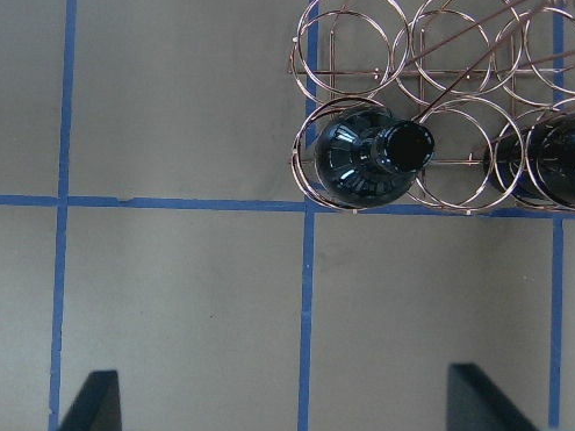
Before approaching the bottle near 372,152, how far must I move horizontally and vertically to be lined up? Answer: right 2.4 in; up 2.4 in
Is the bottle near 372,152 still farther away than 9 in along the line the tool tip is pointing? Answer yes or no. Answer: no
